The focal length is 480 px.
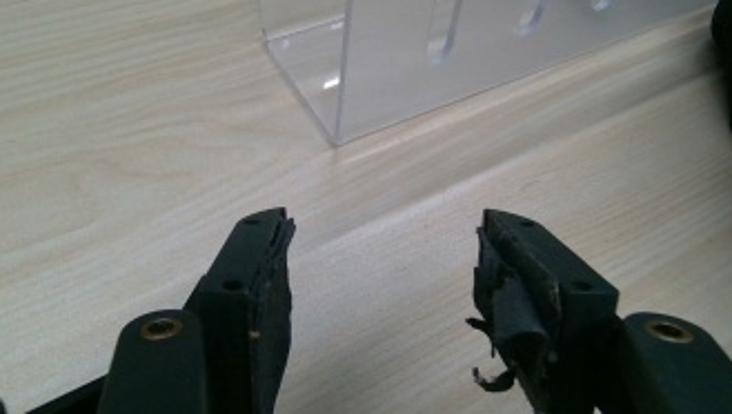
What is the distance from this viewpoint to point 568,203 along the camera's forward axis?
178mm

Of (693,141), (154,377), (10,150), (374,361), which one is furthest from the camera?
(693,141)

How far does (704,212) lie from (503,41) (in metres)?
0.097

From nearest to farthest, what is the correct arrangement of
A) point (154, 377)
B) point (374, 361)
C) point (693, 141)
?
point (154, 377) → point (374, 361) → point (693, 141)

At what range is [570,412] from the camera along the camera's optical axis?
0.256ft

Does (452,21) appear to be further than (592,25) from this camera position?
No

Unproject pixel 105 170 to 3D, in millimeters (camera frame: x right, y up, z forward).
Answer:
(-91, 13, 164)

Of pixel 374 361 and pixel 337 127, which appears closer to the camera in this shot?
pixel 374 361

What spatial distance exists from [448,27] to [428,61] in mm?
13

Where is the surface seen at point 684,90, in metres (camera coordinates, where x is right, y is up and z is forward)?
(0.140, 0.051, 0.221)

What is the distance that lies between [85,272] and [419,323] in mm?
103

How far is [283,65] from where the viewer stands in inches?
7.86

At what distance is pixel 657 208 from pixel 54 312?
20.5 cm

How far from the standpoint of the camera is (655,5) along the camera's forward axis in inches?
8.58

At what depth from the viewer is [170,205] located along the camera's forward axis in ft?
0.522

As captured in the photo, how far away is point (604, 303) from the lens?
74 mm

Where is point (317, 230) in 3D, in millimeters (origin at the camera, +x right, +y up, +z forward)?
(-16, -8, 160)

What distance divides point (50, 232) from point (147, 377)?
117 millimetres

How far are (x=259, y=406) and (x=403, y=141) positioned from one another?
12.8cm

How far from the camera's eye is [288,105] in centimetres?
19.0

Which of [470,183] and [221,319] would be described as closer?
[221,319]

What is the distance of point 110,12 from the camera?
0.686 feet

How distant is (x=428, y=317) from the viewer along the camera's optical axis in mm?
148
